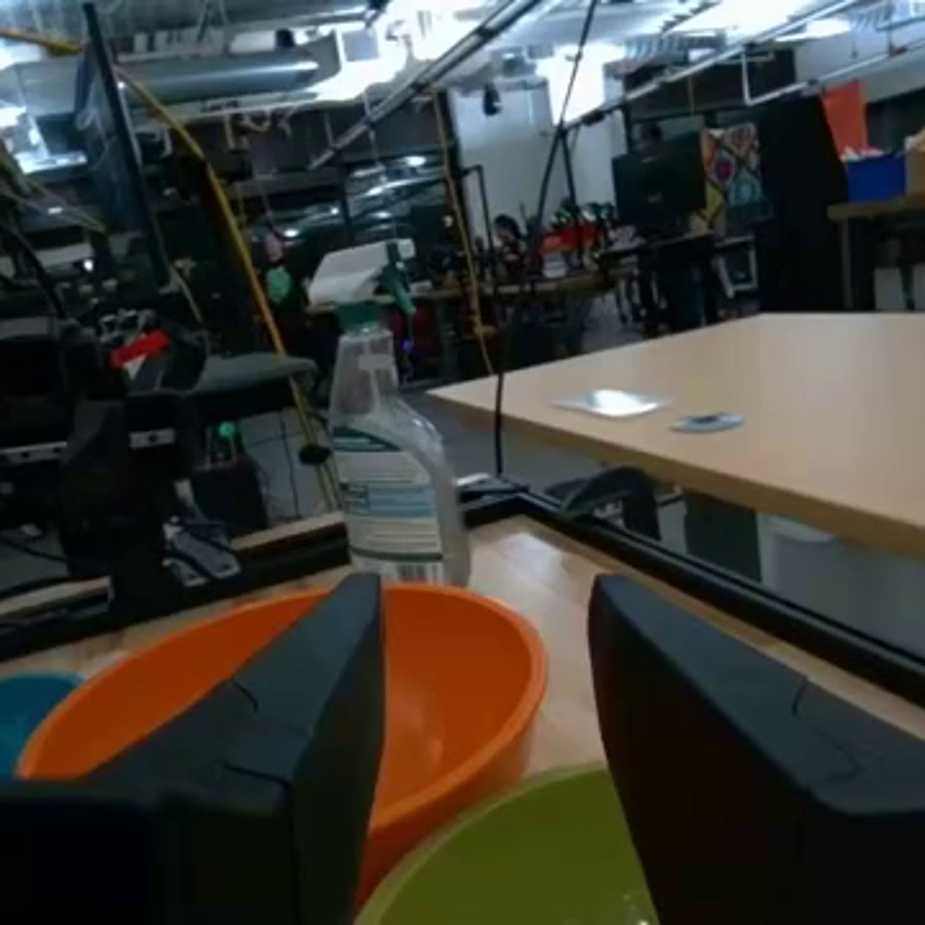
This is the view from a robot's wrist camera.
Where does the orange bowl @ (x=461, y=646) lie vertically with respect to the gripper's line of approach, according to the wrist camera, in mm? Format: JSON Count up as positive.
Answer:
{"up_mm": -176}
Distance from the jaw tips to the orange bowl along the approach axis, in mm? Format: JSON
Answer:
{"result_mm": 265}
